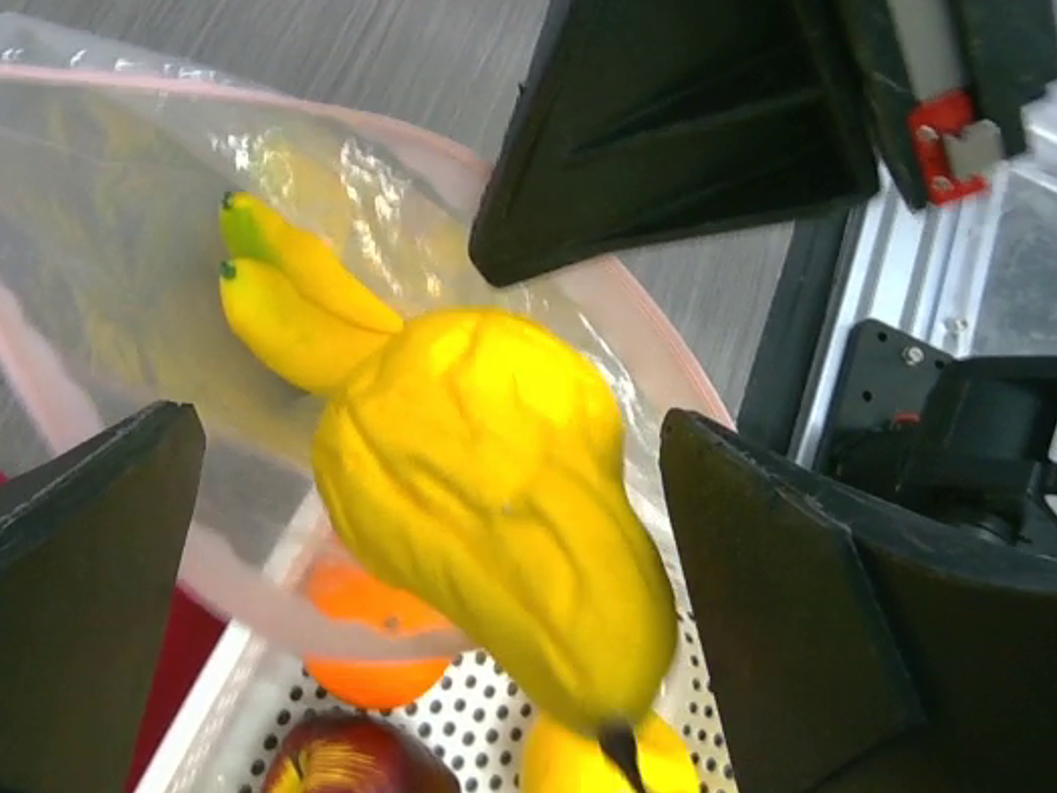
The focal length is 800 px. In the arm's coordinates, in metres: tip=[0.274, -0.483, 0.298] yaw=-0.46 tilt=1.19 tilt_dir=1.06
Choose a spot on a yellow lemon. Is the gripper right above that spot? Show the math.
Yellow lemon: pixel (485, 513)
Where the gripper would land: (427, 422)
Error right in the picture ~ 0.008 m
Error up in the picture ~ -0.018 m
Picture right, in the arm's axes = (cos(yaw), sin(yaw)) = (cos(-0.46), sin(-0.46)) = (0.896, -0.444)
Picture up, in the arm's axes = (-sin(yaw), cos(yaw)) = (0.444, 0.896)
Move = error right * picture right + error up * picture up = 0.008 * (0.896, -0.444) + (-0.018) * (0.444, 0.896) = (-0.001, -0.020) m
Target = tip + move = (0.274, -0.483) + (-0.001, -0.020) = (0.273, -0.503) m
Length of the move = sqrt((-0.001)**2 + (-0.020)**2) = 0.02002 m
Lined up (within 0.02 m)? 0.02002 >= 0.02, so no
